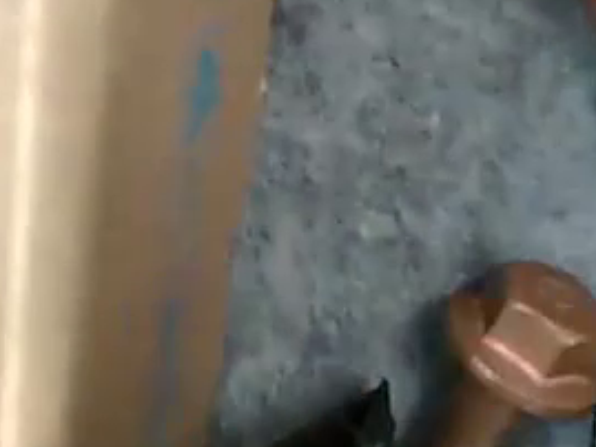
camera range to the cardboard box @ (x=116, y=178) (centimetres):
7.8
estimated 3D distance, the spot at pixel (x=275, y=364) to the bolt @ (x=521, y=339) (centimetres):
3.7
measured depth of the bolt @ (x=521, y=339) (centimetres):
11.3
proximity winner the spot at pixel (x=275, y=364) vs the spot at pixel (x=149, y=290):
spot at pixel (x=149, y=290)
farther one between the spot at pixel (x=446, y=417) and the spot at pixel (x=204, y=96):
spot at pixel (x=446, y=417)
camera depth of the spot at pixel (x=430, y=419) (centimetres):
13.2
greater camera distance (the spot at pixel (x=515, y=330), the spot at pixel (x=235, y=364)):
spot at pixel (x=235, y=364)
